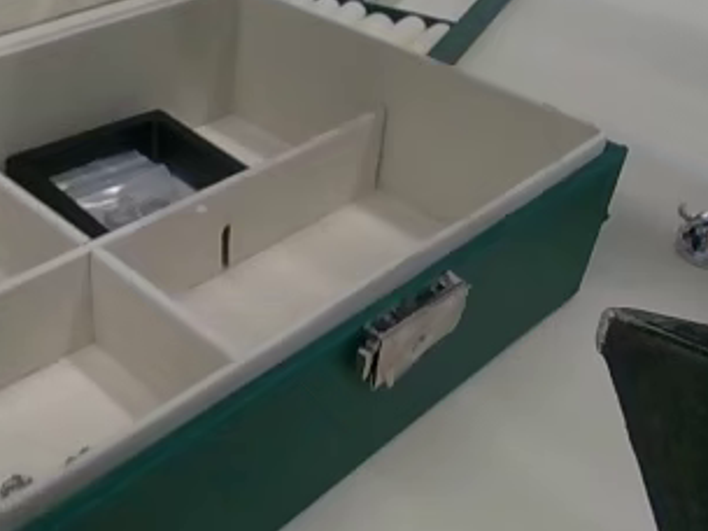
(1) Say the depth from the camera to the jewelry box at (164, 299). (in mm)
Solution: Approx. 235 millimeters
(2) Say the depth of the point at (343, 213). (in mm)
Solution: Approx. 340 millimeters
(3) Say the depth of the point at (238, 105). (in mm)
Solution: Approx. 382 millimeters
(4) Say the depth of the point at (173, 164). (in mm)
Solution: Approx. 338 millimeters
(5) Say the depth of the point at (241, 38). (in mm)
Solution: Approx. 368 millimeters
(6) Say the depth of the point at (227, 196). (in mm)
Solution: Approx. 285 millimeters
